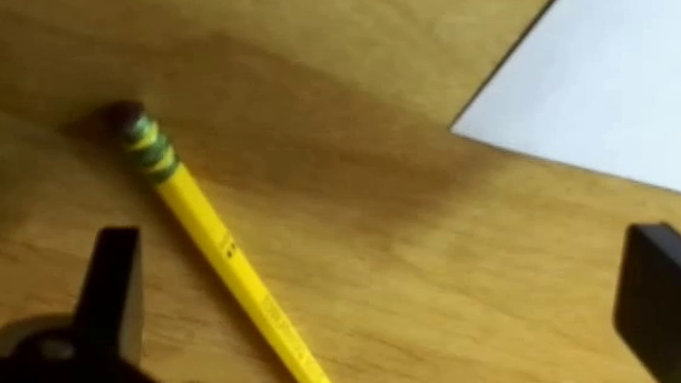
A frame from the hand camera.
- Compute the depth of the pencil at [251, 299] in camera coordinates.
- Looks like 19.0 centimeters.
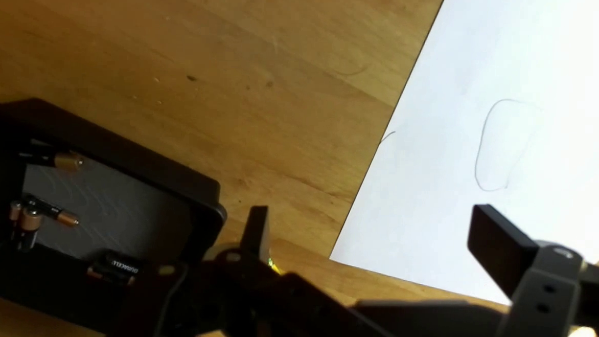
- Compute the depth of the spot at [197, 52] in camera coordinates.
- Looks like 25.0 centimeters.
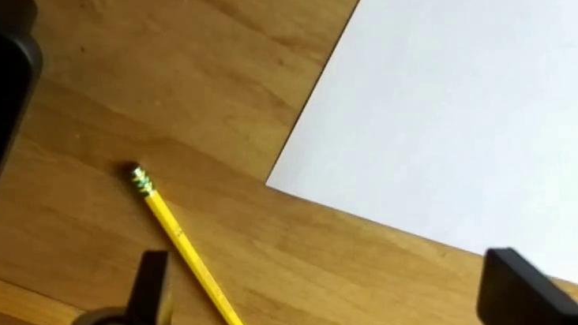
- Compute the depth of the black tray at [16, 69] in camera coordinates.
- Looks like 16.5 centimeters.
